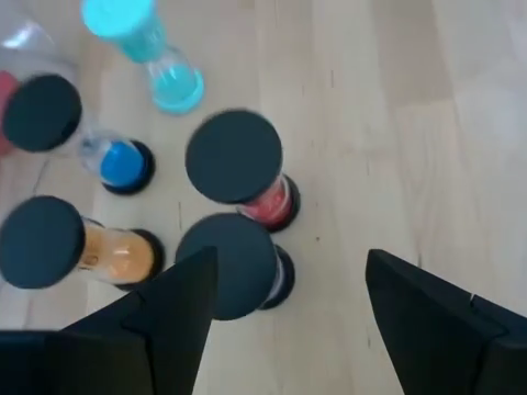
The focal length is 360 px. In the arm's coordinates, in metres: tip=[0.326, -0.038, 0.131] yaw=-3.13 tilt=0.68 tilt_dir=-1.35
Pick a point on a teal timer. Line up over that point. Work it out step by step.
Teal timer: at (139, 49)
Going straight down, the gripper lands at: (307, 292)
Gap right in the picture ≈ -0.094 m
Gap up in the picture ≈ 0.143 m
Picture right, in the arm's axes = (cos(yaw), sin(yaw)) = (cos(-3.13), sin(-3.13)) = (-1.000, -0.012)
Picture up, in the arm's axes = (-sin(yaw), cos(yaw)) = (0.012, -1.000)
Move = gap right · picture right + gap up · picture up = -0.094 · (-1.000, -0.012) + 0.143 · (0.012, -1.000) = (0.096, -0.142) m
Target = tip + move = (0.326, -0.038) + (0.096, -0.142) = (0.422, -0.180) m
Length of the move = √(0.096² + (-0.142)²) = 0.171 m
Lined up before the move (within 0.02 m)? 0.171 ≥ 0.02, so no
